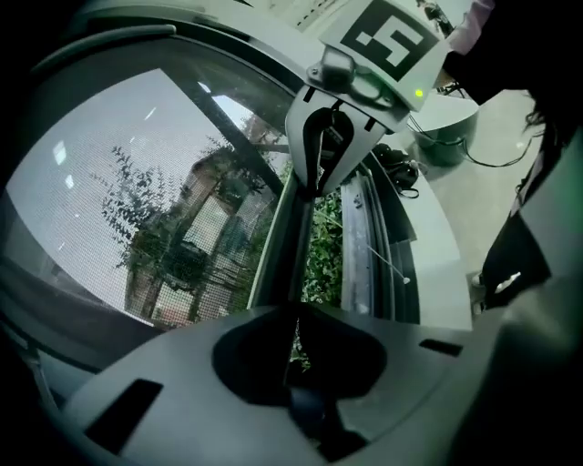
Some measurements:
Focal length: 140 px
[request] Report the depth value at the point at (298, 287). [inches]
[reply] 4.7 inches
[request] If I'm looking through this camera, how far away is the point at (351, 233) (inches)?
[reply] 15.1 inches
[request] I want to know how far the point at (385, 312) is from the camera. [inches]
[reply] 8.8 inches
